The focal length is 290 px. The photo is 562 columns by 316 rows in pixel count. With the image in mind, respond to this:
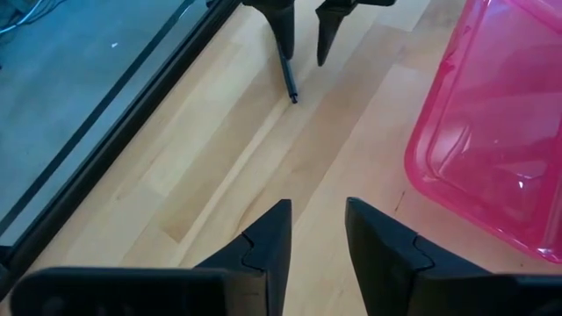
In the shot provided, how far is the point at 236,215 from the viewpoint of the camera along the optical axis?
0.293 meters

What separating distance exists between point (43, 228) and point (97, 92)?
5.384ft

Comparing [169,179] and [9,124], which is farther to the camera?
[9,124]

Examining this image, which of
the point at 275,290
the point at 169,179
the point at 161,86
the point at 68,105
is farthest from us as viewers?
the point at 68,105

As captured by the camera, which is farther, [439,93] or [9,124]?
[9,124]

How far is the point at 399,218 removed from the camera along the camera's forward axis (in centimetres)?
26.0

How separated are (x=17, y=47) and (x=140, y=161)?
2.466 m

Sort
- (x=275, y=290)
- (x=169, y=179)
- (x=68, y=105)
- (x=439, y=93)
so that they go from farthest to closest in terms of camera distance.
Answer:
(x=68, y=105) > (x=169, y=179) > (x=439, y=93) > (x=275, y=290)

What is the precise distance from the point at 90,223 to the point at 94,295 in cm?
35.5

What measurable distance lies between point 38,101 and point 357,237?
228.7 centimetres

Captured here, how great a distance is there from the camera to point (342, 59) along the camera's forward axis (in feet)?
1.116

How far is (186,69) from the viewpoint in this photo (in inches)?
15.18

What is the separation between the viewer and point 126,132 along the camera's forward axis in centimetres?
35.6

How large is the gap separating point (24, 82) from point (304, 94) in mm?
2302

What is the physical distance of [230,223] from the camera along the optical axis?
11.47 inches

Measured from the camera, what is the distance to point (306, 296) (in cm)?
25.2

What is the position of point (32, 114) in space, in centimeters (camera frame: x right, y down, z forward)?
(-152.6, -28.3, 170.7)

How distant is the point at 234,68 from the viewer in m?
0.369

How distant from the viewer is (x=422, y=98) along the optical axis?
0.983 ft

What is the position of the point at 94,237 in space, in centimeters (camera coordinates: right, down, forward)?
(-21.3, 8.6, 31.8)

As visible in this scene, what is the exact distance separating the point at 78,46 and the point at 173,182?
6.890 ft

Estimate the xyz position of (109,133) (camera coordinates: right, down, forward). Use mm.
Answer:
(-216, -34, 350)

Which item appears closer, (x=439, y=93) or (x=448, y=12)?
(x=439, y=93)
